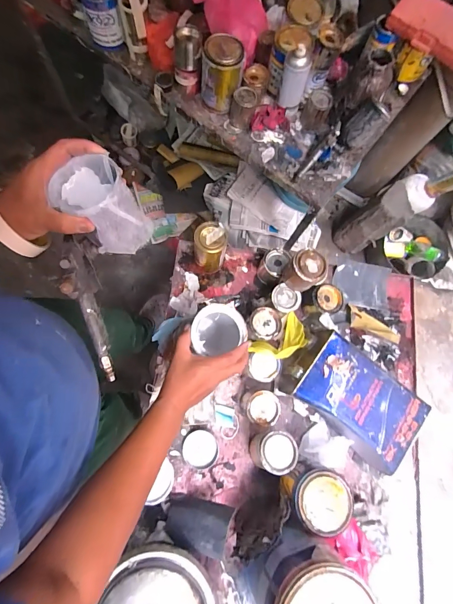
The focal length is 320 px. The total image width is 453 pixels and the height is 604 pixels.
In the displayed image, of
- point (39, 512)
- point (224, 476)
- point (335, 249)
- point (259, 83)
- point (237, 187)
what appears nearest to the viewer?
point (39, 512)

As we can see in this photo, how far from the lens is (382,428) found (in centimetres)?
63.8

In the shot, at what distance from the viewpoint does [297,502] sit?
59.3cm

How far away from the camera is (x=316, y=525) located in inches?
22.87

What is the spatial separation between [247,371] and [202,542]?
0.321 m

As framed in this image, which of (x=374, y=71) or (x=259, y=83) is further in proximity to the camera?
(x=259, y=83)

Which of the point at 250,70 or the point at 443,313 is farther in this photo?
the point at 443,313

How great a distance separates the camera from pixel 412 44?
80.8 cm

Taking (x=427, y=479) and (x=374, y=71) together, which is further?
(x=427, y=479)

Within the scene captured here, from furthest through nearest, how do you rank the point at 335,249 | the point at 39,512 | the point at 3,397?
the point at 335,249, the point at 39,512, the point at 3,397

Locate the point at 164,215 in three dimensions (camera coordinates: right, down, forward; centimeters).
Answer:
(-30.2, -42.4, 150.1)

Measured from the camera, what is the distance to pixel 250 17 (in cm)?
78.1

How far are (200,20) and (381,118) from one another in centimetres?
54.5

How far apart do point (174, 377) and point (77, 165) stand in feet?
1.115

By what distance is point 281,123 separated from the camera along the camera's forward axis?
2.808 feet

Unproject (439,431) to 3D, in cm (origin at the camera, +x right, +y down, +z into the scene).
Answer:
(100.5, 60.8, 157.9)

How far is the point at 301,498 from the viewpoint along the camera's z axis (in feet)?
1.951

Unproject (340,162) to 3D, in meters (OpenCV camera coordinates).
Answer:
(0.307, -0.380, 0.850)

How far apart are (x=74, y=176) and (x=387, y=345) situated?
75.8cm

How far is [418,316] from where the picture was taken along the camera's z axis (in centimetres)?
154.9

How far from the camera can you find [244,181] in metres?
1.307

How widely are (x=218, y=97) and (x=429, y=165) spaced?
1.045 metres

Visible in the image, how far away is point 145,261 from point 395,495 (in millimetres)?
1172
